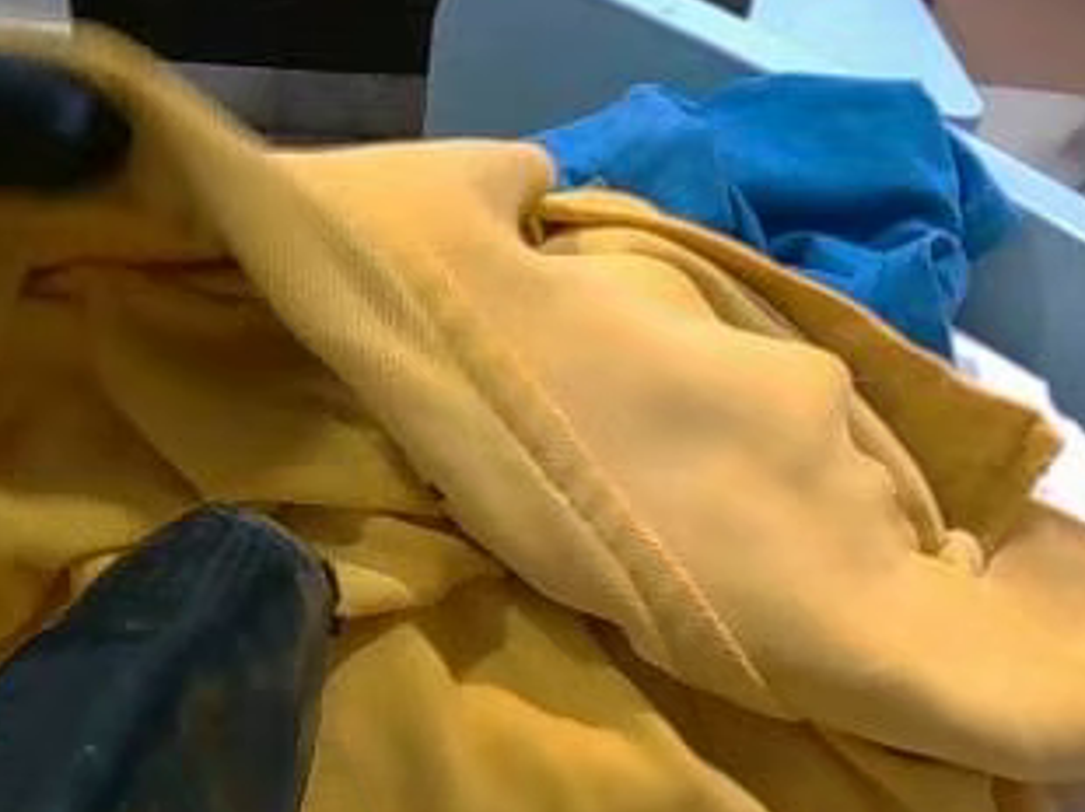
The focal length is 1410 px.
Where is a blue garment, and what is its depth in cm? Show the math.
Pixel: (831, 173)
Endpoints: (636, 87), (990, 248)
Size in the image = sqrt((990 - 636)**2 + (248 - 87)**2) = 389 px
True size ~ 11.3 cm
Depth = focal length * true size / size in the image = 1410 * 11.3 / 389 = 41.0 cm
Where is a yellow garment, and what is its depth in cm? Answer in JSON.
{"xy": [729, 663], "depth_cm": 23.2}
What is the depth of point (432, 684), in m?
0.214
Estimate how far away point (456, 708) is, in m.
0.215
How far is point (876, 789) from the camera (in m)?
0.258
